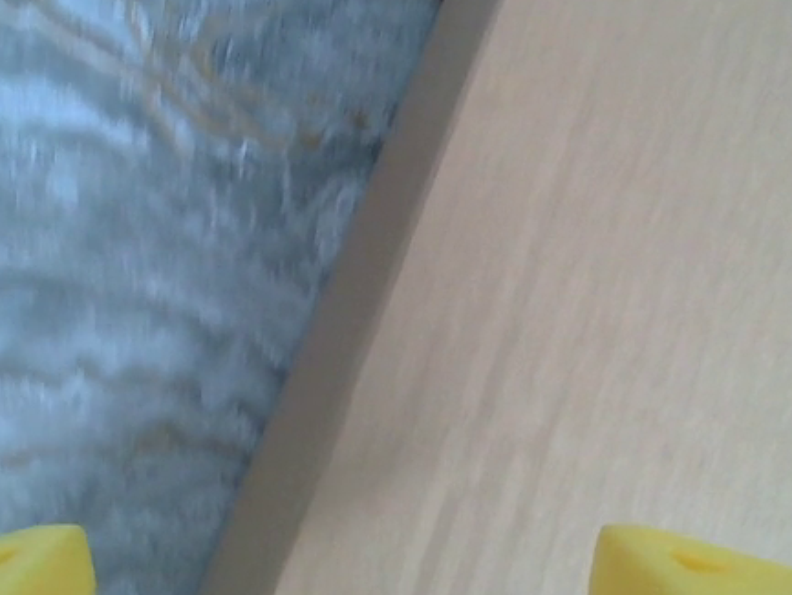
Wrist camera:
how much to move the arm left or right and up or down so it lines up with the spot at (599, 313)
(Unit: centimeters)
right by 4.9 cm; up by 1.0 cm

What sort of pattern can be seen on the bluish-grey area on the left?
It has a mottled, streaky pattern with some wavy tan or golden lines running through it.

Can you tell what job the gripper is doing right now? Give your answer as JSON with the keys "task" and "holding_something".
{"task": "unclear; the gripper seems to be over the edge of a pale surface", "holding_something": false}

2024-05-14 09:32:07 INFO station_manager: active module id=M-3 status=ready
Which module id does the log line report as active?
Module M-3

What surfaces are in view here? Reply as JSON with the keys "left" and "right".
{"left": "bluish-grey patterned surface, possibly fabric or a rug", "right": "pale beige surface with a wood-like grain"}

